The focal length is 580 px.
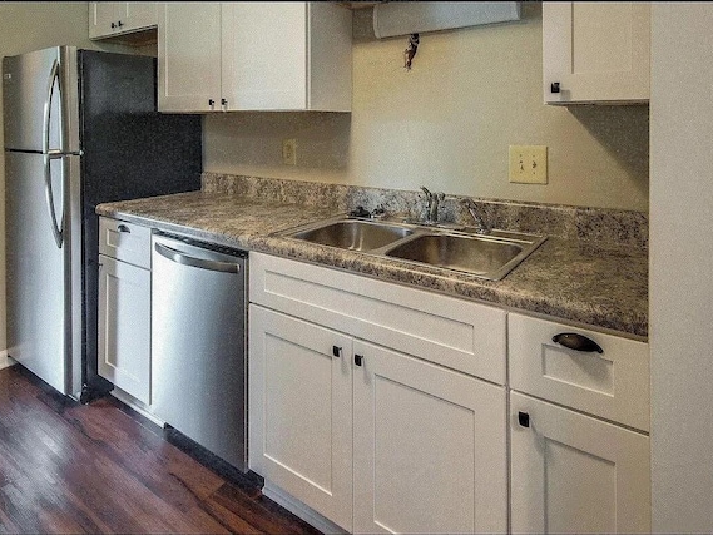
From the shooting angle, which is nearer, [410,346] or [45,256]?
[410,346]

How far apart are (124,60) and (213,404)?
3.98 ft

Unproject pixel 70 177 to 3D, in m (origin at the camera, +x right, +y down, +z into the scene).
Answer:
(-0.95, -0.30, 1.93)

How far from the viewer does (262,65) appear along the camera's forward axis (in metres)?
1.27

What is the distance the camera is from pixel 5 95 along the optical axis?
1.48 m

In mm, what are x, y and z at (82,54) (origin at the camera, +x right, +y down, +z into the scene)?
(-813, -631, 1710)

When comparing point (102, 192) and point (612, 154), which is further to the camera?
point (102, 192)

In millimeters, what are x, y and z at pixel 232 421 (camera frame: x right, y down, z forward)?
(-342, 425, 1598)

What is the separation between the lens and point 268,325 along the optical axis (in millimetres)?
1467

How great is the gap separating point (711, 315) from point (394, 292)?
64 cm

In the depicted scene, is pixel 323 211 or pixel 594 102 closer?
pixel 594 102

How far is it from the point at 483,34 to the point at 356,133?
1.66ft

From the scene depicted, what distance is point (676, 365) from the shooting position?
0.66 m

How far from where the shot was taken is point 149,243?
1813mm

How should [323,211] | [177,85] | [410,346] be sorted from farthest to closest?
[323,211]
[177,85]
[410,346]

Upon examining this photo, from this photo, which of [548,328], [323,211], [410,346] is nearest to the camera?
[548,328]

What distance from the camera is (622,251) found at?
1.33 m

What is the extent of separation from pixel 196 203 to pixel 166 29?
155 cm

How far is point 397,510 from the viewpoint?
4.11 ft

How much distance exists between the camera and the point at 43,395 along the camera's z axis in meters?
2.05

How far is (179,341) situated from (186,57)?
0.95m

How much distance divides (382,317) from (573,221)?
587mm

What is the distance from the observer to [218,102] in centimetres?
121
